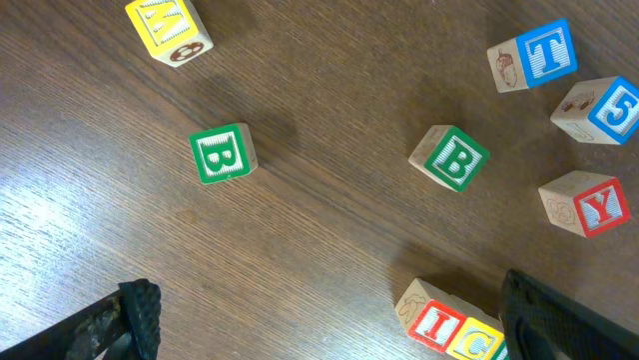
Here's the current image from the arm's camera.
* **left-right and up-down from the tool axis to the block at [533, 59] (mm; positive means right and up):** [+124, +54]
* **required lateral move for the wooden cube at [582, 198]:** right
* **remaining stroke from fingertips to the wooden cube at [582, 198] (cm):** 10.4
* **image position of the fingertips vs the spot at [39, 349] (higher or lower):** higher
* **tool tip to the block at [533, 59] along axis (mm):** 126
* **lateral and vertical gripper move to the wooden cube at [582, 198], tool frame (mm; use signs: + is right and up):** [+164, -25]
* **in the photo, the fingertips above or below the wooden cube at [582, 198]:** below
